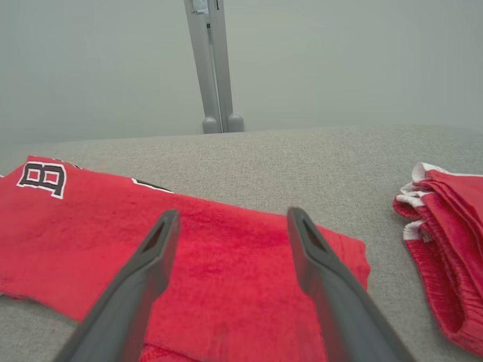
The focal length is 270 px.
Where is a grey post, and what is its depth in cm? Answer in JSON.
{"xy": [219, 64], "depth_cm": 55.5}
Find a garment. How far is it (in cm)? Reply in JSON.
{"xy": [103, 240], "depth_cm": 20.1}
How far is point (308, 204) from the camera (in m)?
0.256
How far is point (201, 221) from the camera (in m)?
0.196
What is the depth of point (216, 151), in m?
0.340
